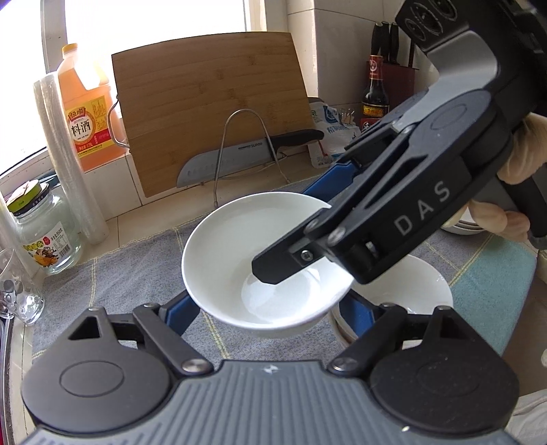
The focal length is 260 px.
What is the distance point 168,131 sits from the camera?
0.364 metres

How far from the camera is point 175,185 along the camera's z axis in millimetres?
394

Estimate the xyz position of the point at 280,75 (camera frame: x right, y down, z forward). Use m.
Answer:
(0.021, -0.303, 0.438)

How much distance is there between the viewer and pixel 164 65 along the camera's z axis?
1.079ft

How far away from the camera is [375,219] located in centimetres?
6.8

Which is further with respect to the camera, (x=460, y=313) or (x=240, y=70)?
(x=240, y=70)

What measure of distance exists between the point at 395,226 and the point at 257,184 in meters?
0.427

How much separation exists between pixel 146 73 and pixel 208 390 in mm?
434

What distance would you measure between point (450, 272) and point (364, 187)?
288 mm

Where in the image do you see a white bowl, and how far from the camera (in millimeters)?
(239, 253), 180 millimeters

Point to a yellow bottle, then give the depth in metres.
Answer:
[85,116], 0.324 metres

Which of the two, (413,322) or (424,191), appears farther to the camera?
(413,322)

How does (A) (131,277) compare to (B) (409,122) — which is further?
(A) (131,277)

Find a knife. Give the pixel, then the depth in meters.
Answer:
(239, 157), 0.429 meters

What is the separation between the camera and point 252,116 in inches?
16.91

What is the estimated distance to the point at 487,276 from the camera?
26.2cm

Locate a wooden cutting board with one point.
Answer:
[212,113]

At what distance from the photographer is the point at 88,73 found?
0.300 metres

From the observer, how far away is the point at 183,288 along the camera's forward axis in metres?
0.304

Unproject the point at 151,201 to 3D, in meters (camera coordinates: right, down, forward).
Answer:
(-0.236, -0.056, 0.471)

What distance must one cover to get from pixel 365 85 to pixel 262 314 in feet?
2.203
